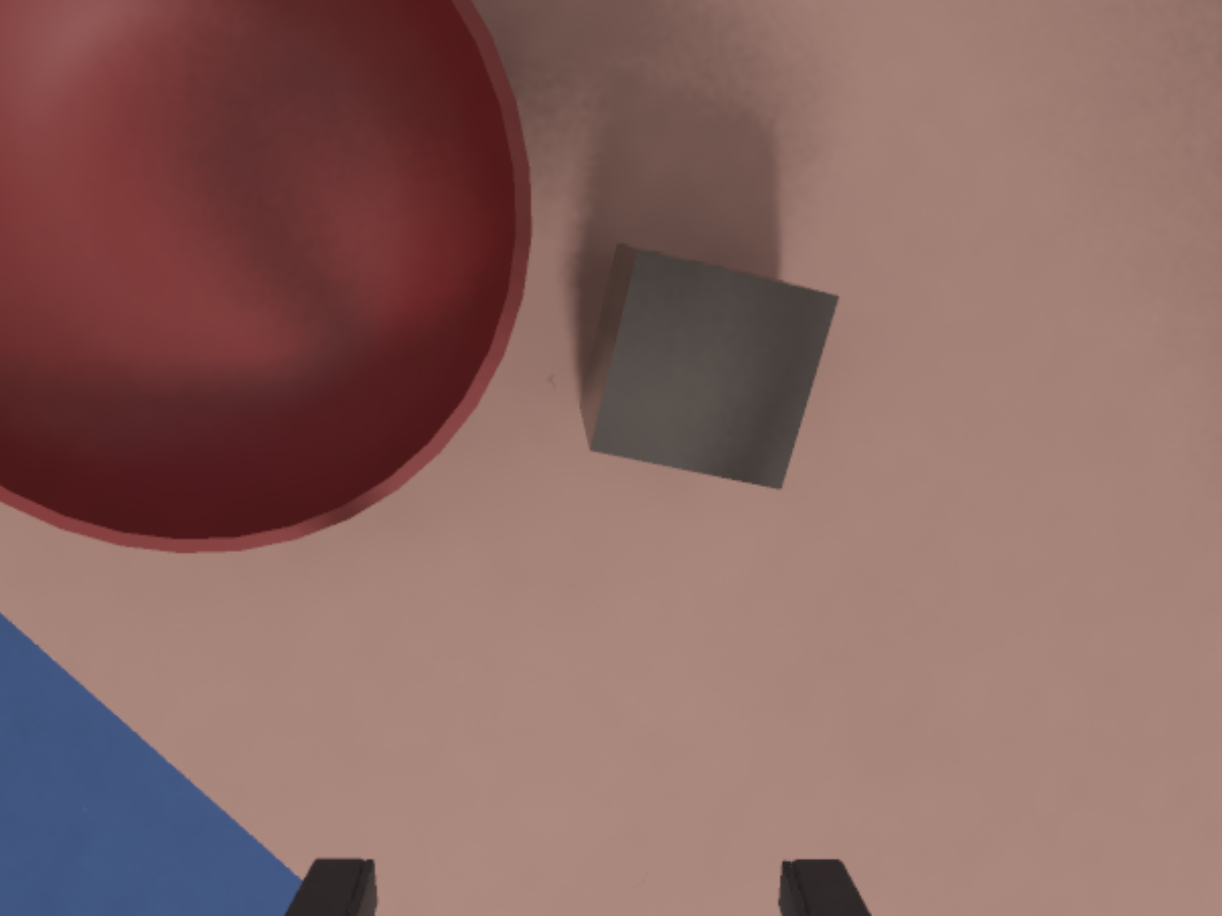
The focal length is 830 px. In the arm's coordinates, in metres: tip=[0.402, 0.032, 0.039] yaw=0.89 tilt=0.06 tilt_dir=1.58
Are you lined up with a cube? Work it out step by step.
Cube: at (702, 365)
Spot straight below the gripper: (561, 625)
Offset right in the picture ~ 0.027 m
Offset up in the picture ~ 0.077 m
Picture right, in the arm's axes = (cos(yaw), sin(yaw)) = (cos(0.89), sin(0.89)) = (0.629, 0.777)
Picture up, in the arm's axes = (-sin(yaw), cos(yaw)) = (-0.777, 0.629)
Move = offset right * picture right + offset up * picture up = 0.027 * (0.629, 0.777) + 0.077 * (-0.777, 0.629) = (-0.043, 0.069) m
Target = tip + move = (0.402, 0.032) + (-0.043, 0.069) = (0.359, 0.101) m
Length of the move = sqrt((-0.043)**2 + 0.069**2) = 0.081 m
Lined up (within 0.02 m)? 0.081 >= 0.02, so no
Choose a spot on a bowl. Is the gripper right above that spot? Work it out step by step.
Bowl: at (211, 230)
Spot straight below the gripper: (561, 625)
Offset right in the picture ~ -0.077 m
Offset up in the picture ~ 0.102 m
Picture right, in the arm's axes = (cos(yaw), sin(yaw)) = (cos(0.89), sin(0.89)) = (0.629, 0.777)
Picture up, in the arm's axes = (-sin(yaw), cos(yaw)) = (-0.777, 0.629)
Move = offset right * picture right + offset up * picture up = -0.077 * (0.629, 0.777) + 0.102 * (-0.777, 0.629) = (-0.128, 0.004) m
Target = tip + move = (0.402, 0.032) + (-0.128, 0.004) = (0.274, 0.036) m
Length of the move = sqrt((-0.128)**2 + 0.004**2) = 0.128 m
Lined up (within 0.02 m)? 0.128 >= 0.02, so no
